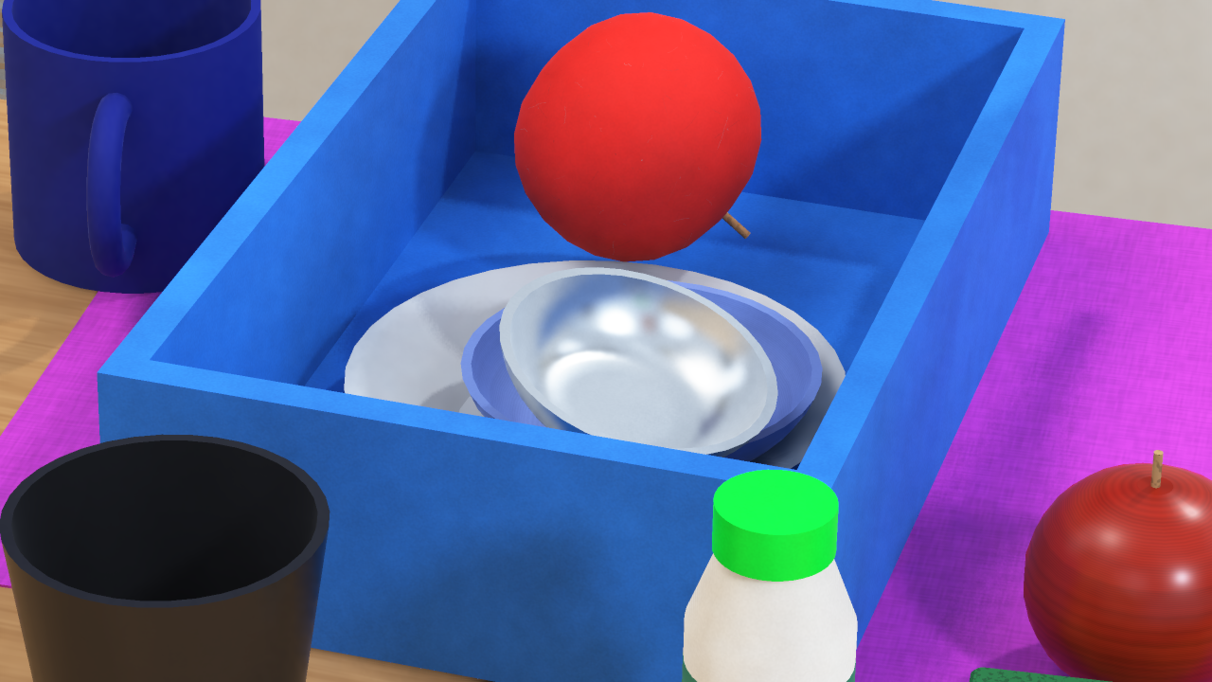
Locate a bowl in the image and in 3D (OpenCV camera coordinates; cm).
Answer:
(636, 362), at (0.9, 0.6, 125.3)

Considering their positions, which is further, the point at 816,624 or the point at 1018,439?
the point at 1018,439

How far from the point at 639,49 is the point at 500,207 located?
0.387ft

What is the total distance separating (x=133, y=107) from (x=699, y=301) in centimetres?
19.9

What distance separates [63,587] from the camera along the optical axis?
3.495 ft

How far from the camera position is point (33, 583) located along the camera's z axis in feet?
3.512

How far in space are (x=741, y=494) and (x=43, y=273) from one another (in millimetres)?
382

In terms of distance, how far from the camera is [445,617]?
46.58 inches

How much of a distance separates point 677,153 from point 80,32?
8.42 inches

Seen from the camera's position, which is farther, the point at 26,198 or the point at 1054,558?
the point at 26,198

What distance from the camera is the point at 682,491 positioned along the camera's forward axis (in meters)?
1.142

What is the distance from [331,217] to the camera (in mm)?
1318

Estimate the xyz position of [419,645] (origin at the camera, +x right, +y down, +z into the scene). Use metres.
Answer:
(-0.050, 0.082, 1.190)

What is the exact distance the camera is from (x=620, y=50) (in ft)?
4.327

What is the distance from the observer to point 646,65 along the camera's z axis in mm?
1315

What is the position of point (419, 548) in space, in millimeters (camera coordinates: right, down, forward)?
(-49, 55, 1175)

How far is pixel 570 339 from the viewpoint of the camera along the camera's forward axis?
124.8cm

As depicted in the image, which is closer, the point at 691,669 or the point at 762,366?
the point at 691,669
